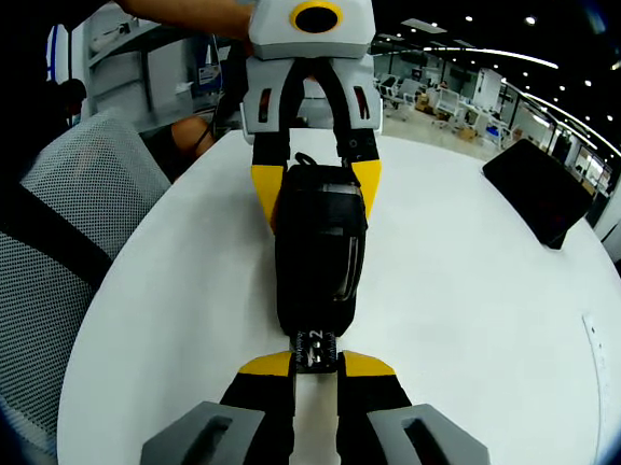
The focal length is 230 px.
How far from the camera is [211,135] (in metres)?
0.96

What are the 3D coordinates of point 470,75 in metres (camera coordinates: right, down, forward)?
(3.340, -3.388, 3.078)

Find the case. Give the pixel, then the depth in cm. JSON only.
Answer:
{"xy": [317, 250], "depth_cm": 10.2}

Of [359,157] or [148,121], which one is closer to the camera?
[359,157]

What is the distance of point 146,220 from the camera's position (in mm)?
220

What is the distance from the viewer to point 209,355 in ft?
0.40

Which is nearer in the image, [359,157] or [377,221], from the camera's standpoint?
[359,157]

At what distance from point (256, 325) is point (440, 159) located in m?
0.44

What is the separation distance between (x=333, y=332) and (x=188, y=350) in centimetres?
9.7

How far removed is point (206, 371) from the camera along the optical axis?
0.11m

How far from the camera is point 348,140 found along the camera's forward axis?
0.452 ft

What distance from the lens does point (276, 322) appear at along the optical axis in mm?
143

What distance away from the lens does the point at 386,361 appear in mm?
124

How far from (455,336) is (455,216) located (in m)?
0.16

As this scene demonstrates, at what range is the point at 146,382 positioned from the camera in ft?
0.32

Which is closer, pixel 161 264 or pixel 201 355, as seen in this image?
pixel 201 355

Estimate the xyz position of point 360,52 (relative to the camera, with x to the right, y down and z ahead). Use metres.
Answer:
(0.031, -0.119, 0.113)

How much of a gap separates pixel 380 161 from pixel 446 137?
3712 millimetres
